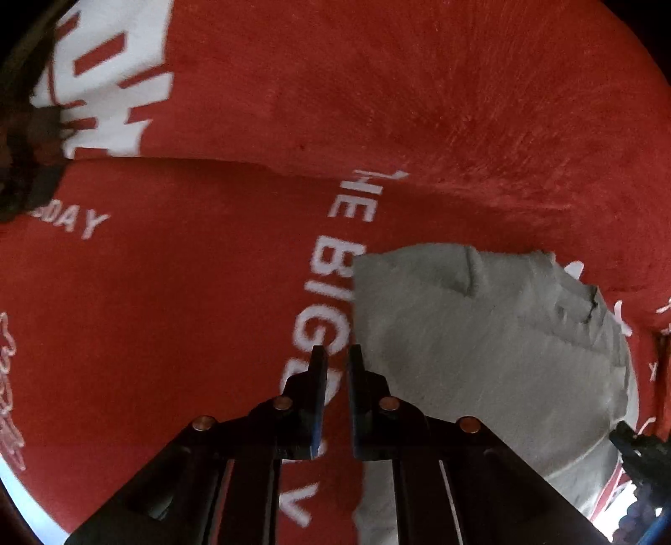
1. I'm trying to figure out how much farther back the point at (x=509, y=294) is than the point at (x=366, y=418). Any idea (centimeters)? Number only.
10.3
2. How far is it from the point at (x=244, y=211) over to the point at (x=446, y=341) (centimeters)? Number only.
17.3
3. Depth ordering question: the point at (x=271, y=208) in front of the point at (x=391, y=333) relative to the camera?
No
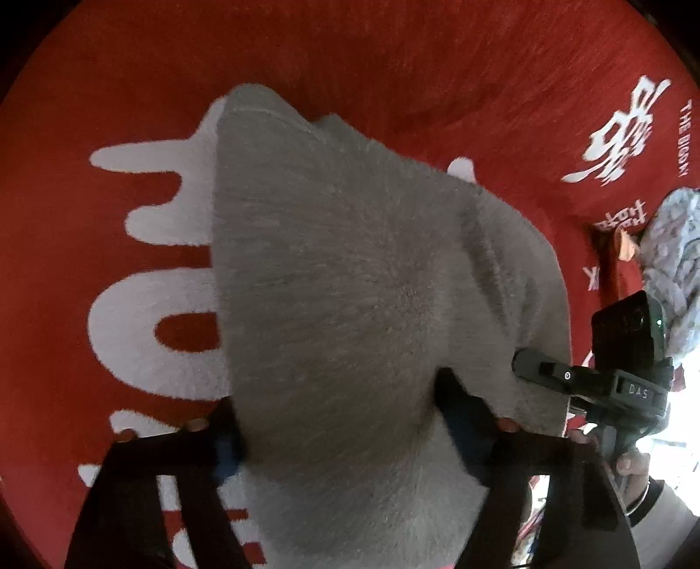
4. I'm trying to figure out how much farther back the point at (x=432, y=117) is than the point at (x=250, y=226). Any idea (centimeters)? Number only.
5.8
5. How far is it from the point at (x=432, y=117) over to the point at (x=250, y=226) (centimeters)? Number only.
14.8
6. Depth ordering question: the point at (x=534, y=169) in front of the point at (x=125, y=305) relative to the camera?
No
